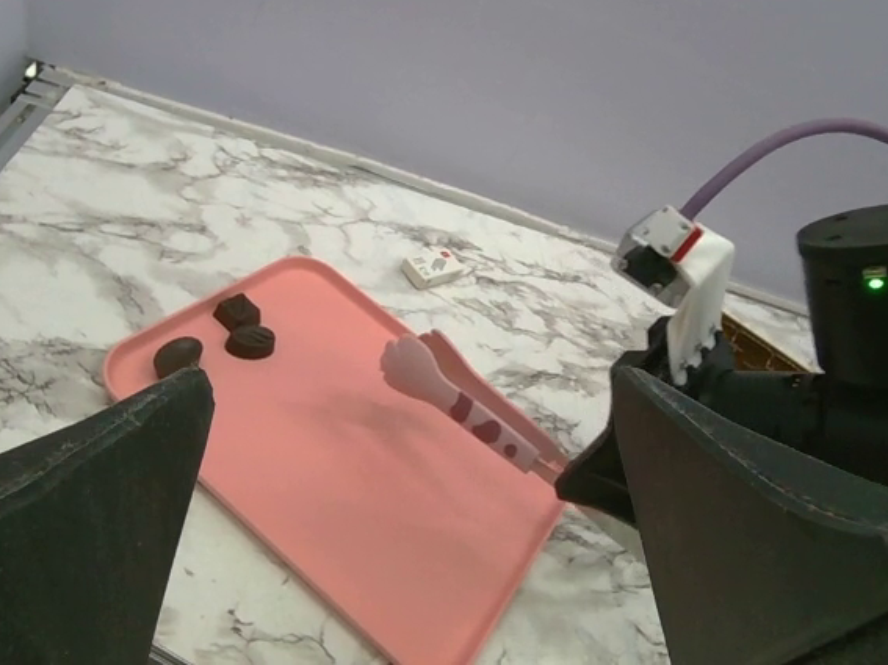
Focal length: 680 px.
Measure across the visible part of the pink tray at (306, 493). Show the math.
True size ≈ 31.0 cm
Edge pixels: (204, 299), (513, 592)
Size in pixels = √((513 - 204)² + (592 - 299)²) = 426 px
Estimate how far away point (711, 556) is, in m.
0.097
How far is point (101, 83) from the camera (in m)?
0.689
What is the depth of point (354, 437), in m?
0.491
